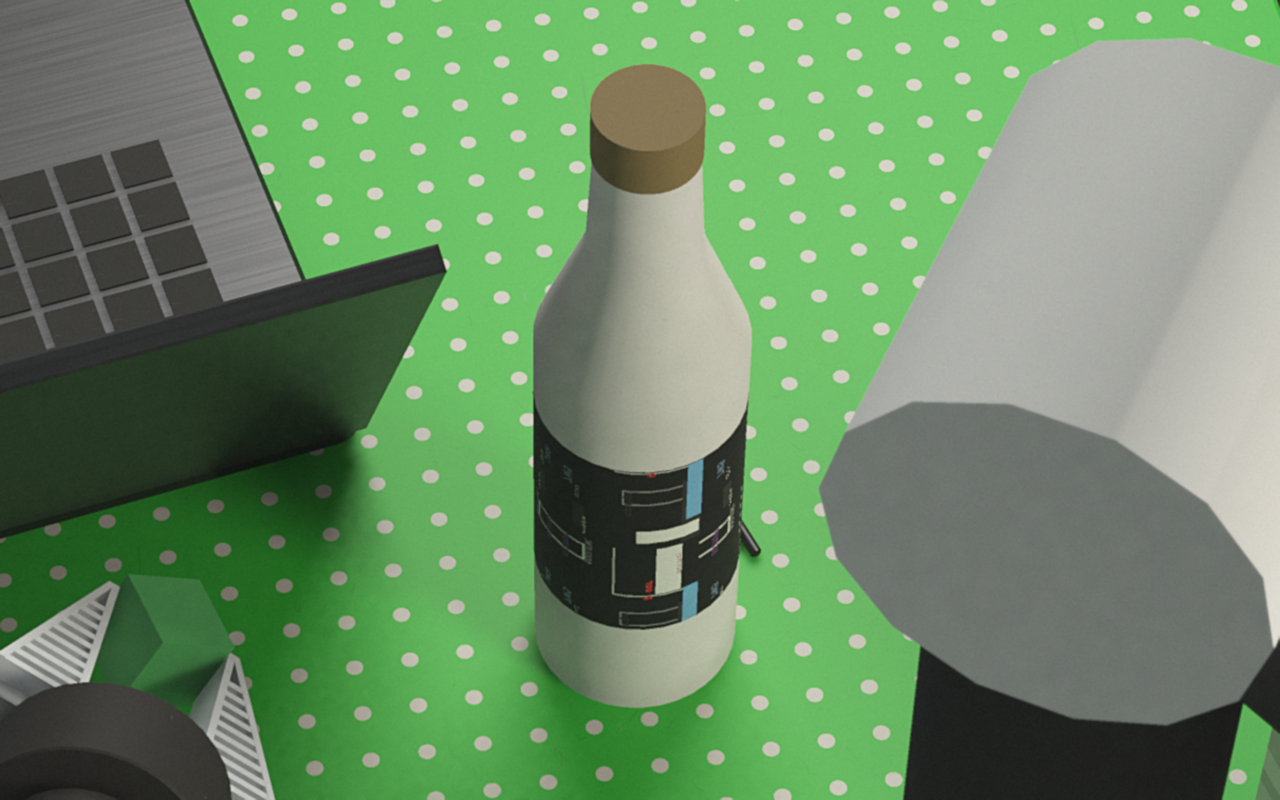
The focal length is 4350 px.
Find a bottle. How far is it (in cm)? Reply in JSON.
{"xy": [640, 414], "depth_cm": 117.1}
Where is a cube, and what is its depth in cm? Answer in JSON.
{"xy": [163, 638], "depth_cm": 116.3}
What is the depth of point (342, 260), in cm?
138.4
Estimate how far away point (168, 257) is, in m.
1.367
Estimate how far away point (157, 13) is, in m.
1.432
